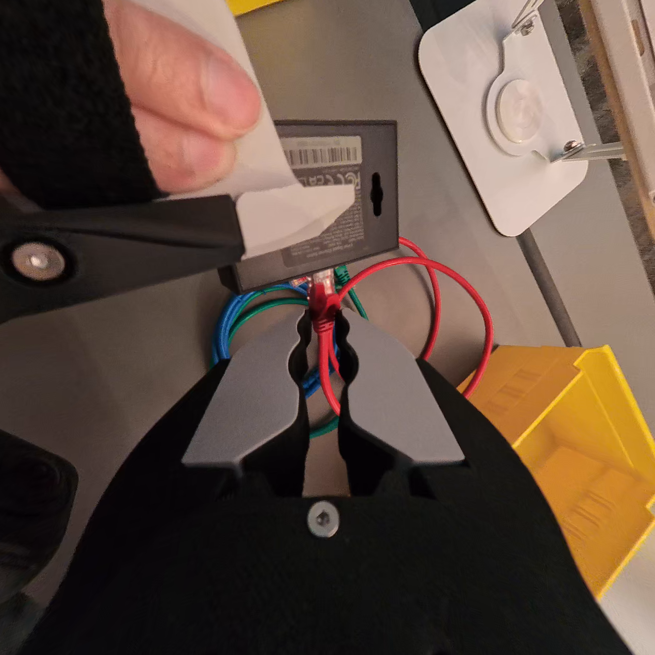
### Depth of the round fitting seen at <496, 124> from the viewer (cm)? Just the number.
29.4

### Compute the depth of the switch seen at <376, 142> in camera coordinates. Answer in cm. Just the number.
10.7

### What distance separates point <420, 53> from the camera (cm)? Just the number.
26.6

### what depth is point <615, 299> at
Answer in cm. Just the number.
38.6

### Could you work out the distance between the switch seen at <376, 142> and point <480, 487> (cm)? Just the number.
11.8

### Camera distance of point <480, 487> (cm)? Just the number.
5.9

